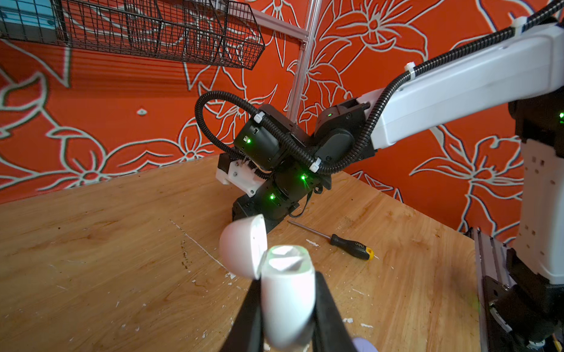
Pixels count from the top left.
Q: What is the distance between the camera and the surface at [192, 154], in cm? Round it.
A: 65 cm.
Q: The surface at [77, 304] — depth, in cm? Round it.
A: 28 cm.
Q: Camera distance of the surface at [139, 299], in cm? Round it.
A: 29 cm.
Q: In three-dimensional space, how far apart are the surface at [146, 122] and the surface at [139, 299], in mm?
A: 390 mm.
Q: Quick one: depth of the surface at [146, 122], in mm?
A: 515 mm.
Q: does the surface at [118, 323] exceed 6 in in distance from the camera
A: Yes.
